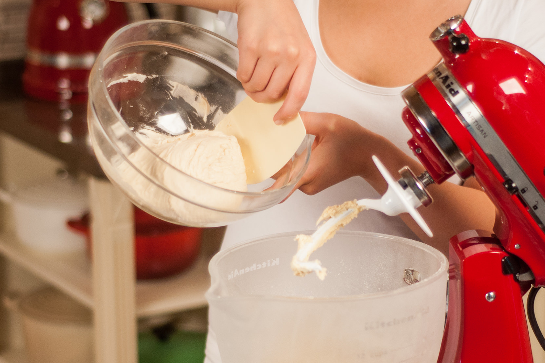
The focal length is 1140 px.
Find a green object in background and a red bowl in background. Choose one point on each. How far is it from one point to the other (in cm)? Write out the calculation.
Green object in background: at (170, 358), depth ≈ 226.7 cm
Red bowl in background: at (155, 244), depth ≈ 215.6 cm
Offset across the image ≈ 22.6 cm
Depth offset = 226.7 - 215.6 = 11.1 cm
Distance = √(offset across the image² + depth offset²) = √(22.6² + 11.1²) = 25.2 cm
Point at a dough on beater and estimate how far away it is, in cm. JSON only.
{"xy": [322, 237], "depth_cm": 111.1}
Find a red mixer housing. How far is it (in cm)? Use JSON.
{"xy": [529, 164], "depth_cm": 105.6}
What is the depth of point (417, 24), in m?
1.458
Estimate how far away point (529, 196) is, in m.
1.066
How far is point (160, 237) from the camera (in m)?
2.156
